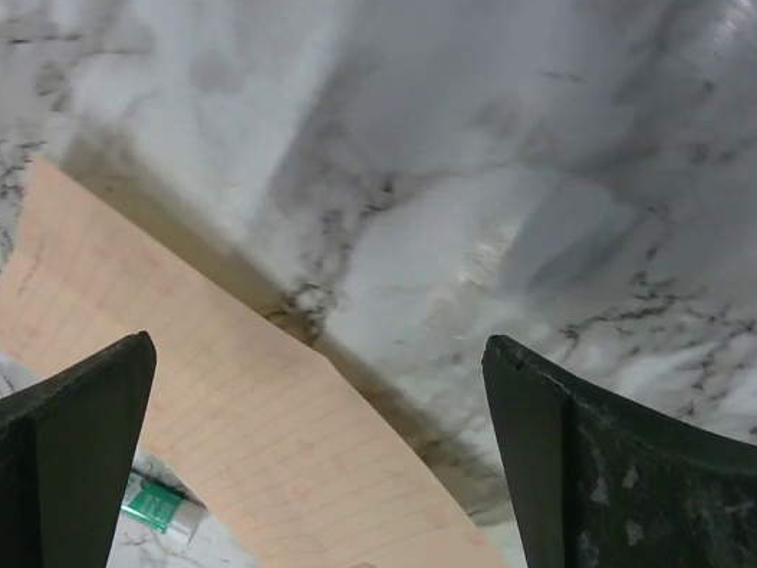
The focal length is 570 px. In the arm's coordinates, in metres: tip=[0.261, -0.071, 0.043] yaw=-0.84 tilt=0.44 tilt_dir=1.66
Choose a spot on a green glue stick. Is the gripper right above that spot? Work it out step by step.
Green glue stick: pixel (151, 504)
Going straight down, the gripper lands at: (358, 279)
Gap right in the image ≈ -0.107 m
Gap up in the image ≈ -0.157 m
Image right, in the arm's axes = (cos(yaw), sin(yaw)) = (cos(-0.84), sin(-0.84)) = (0.667, -0.745)
Image up, in the arm's axes = (-sin(yaw), cos(yaw)) = (0.745, 0.667)
Move = gap right × image right + gap up × image up = -0.107 × (0.667, -0.745) + (-0.157) × (0.745, 0.667) = (-0.188, -0.025) m
Target = tip + move = (0.261, -0.071) + (-0.188, -0.025) = (0.073, -0.096) m
Distance to move = √((-0.188)² + (-0.025)²) = 0.190 m
Lined up (within 0.02 m)? 0.190 ≥ 0.02, so no
